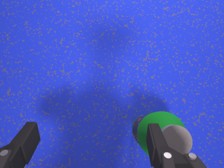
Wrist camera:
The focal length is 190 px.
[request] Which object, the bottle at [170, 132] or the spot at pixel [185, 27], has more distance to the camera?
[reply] The spot at pixel [185, 27] is farther.
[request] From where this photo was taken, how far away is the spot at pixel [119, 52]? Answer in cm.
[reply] I'd say 40.1 cm.
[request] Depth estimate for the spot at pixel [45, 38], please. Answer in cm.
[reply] Estimated at 41.6 cm.
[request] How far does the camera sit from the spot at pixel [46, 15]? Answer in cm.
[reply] The spot at pixel [46, 15] sits about 42.7 cm away.
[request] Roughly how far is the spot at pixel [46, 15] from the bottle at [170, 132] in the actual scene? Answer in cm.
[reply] 38.1 cm
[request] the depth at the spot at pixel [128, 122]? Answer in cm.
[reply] It's about 37.3 cm away.
